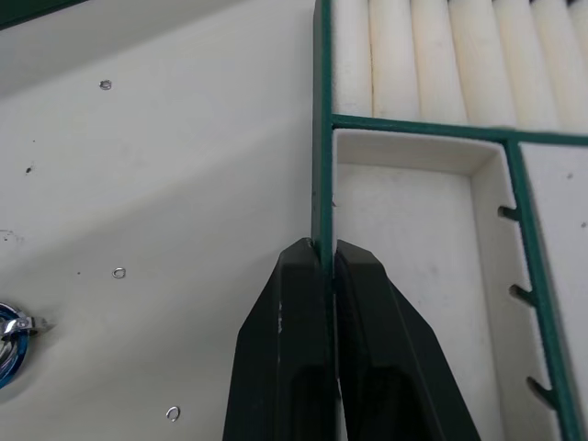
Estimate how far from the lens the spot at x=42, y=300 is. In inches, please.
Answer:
3.9 inches
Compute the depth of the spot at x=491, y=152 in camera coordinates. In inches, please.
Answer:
4.3 inches
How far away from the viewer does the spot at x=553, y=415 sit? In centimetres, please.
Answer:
8.0 centimetres
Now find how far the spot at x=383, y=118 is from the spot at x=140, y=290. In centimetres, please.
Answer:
8.6 centimetres
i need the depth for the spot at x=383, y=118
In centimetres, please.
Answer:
10.5 centimetres
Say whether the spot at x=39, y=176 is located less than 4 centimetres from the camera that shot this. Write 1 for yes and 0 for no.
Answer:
0
